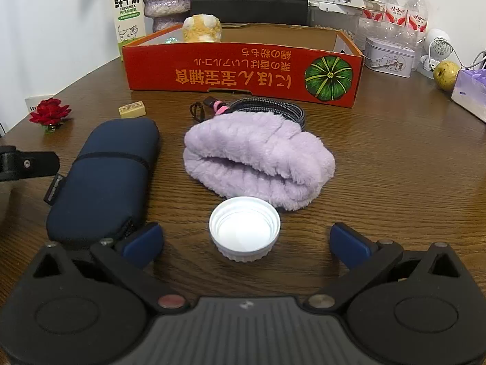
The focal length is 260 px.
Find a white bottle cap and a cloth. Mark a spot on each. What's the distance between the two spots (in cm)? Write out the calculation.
White bottle cap: at (243, 227), depth ≈ 13.9 cm
Cloth: at (257, 155), depth ≈ 15.0 cm
Gap across the image ≈ 4.1 cm
Depth gap = 15.0 − 13.9 = 1.1 cm
Distance = √(gap across the image² + depth gap²) = √(4.1² + 1.1²) = 4.2 cm
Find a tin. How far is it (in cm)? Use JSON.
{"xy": [388, 56], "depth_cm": 43.1}
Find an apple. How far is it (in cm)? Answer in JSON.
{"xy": [446, 74], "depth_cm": 38.1}
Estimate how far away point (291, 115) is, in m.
0.267
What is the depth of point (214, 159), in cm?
17.0
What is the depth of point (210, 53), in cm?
28.9
